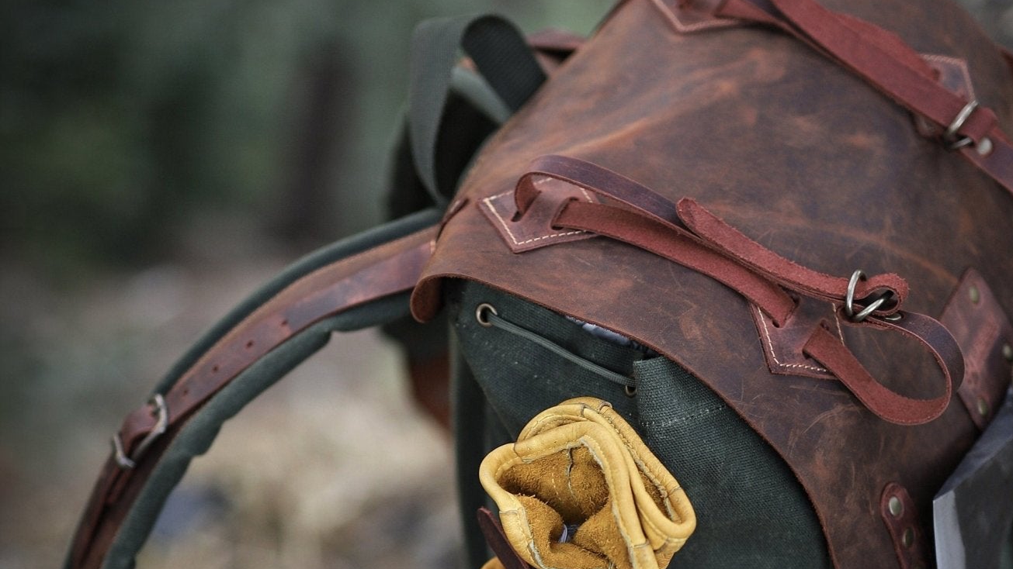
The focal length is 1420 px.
the surface at (878, 124) depth (centimetres)	79.1
camera range to the leather loop seen at (754, 277) (centimetres)	71.0
the yellow leather glove seen at (587, 546) depth (centimetres)	68.6
distance the yellow leather glove seen at (587, 546) to the leather loop seen at (754, 277) (centimetres)	15.8
